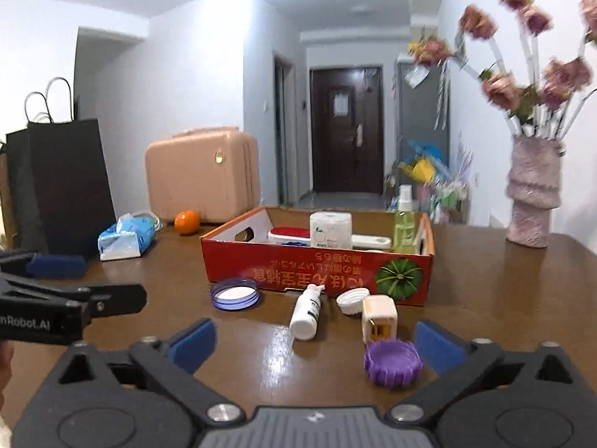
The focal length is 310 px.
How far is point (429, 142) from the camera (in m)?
2.837
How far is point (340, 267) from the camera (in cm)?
38.4
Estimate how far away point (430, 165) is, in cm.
254.2
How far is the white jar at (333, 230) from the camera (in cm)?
47.6
